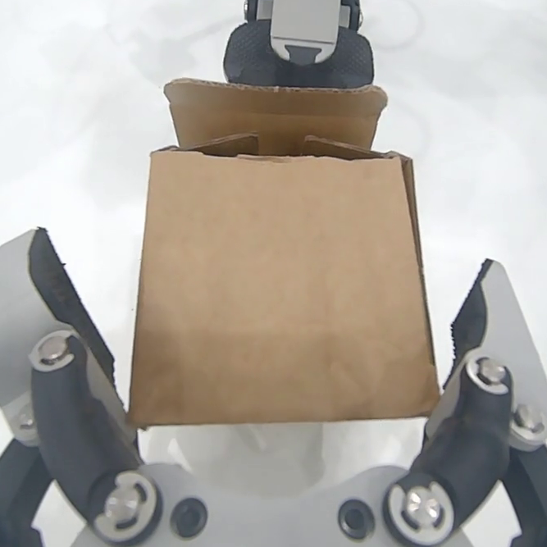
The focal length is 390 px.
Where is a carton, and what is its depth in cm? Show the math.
Location: (283, 296)
Endpoints: (275, 88), (284, 421)
Size in pixels = sqrt((284 - 275)**2 + (421 - 88)**2) = 333 px
True size ~ 9.7 cm
Distance from the camera = focal length * true size / size in pixels = 390 * 9.7 / 333 = 11.4 cm
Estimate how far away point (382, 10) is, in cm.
30.0
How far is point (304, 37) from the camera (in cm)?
12.0
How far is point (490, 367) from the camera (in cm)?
8.4
